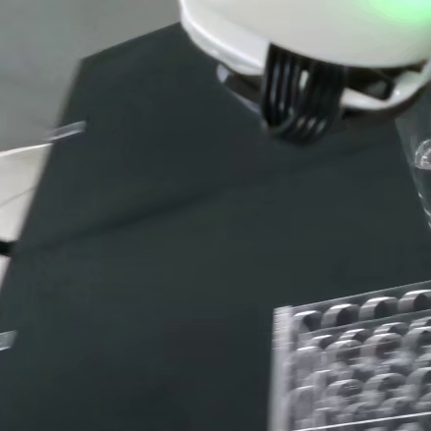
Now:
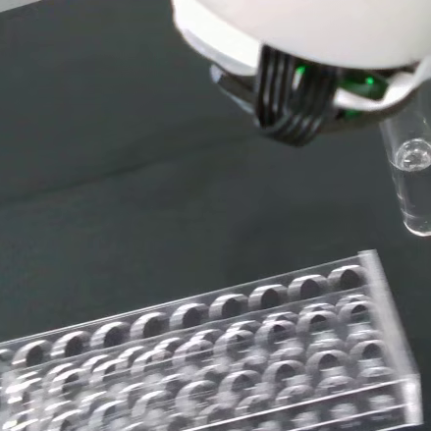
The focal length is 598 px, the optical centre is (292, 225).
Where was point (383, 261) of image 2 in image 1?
out of view
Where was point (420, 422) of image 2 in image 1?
out of view
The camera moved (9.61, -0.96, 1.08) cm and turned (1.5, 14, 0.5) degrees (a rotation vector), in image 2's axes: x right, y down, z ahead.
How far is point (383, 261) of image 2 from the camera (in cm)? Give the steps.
Same point in image 1: out of view, so can't triangulate
Depth: about 43.0 cm
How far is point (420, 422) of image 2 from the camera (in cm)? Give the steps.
Same point in image 1: out of view, so can't triangulate
Depth: about 35.8 cm
